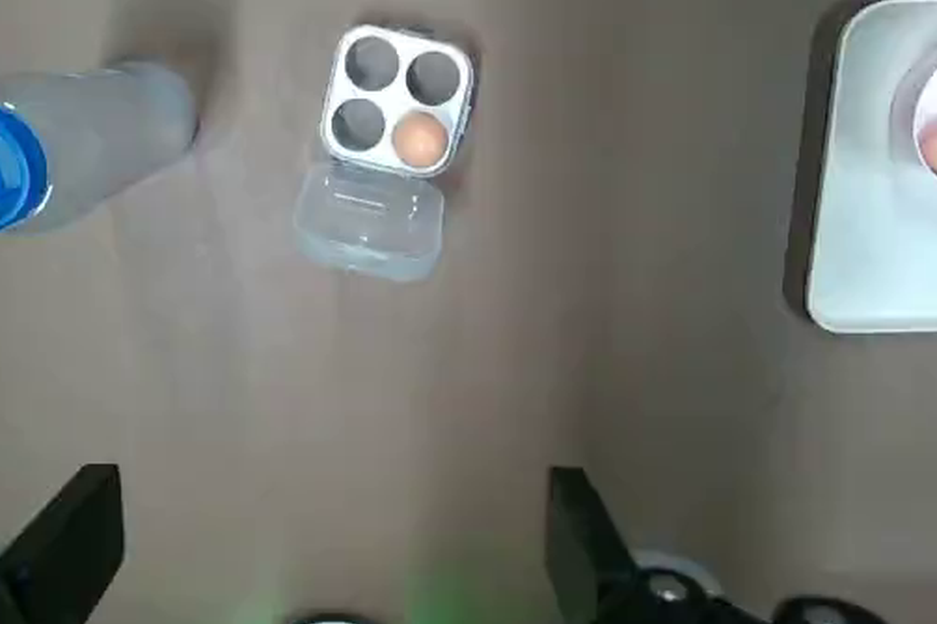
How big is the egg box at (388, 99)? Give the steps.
Real size: about 10.9 cm
Edge pixels: (327, 86), (468, 116)
Size in pixels = sqrt((468 - 327)^2 + (116 - 86)^2) = 144 px
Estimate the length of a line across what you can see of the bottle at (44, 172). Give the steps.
Real size: about 8.6 cm
Edge pixels: (33, 75), (51, 228)
Size in pixels = sqrt((51 - 33)^2 + (228 - 75)^2) = 154 px
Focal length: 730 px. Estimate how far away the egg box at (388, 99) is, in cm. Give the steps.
Depth = focal length * real size / size in pixels = 730 * 10.9 / 144 = 55.3 cm
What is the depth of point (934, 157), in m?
0.534
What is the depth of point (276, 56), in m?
0.570
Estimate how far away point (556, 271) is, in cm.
60.9
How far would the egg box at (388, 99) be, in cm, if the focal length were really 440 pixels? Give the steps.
Depth = focal length * real size / size in pixels = 440 * 10.9 / 144 = 33.3 cm
